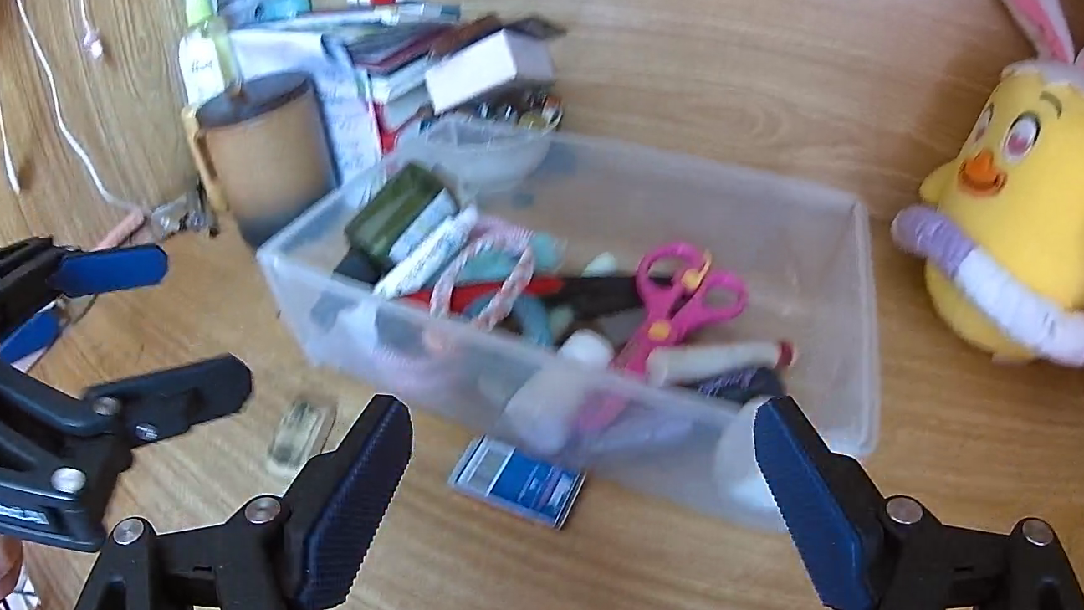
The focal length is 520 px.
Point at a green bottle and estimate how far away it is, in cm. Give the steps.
Pixel: (415, 202)
Edges: (356, 254), (441, 179)
Size in the image = sqrt((441 - 356)^2 + (254 - 179)^2) = 113 px
Physical size ≈ 5.7 cm
Distance = focal length * physical size / size in the image = 520 * 5.7 / 113 = 26.2 cm
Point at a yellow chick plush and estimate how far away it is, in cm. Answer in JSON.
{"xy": [1024, 235], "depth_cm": 18.4}
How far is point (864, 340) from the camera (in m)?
0.17
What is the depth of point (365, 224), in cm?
24.2
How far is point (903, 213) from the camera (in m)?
0.27
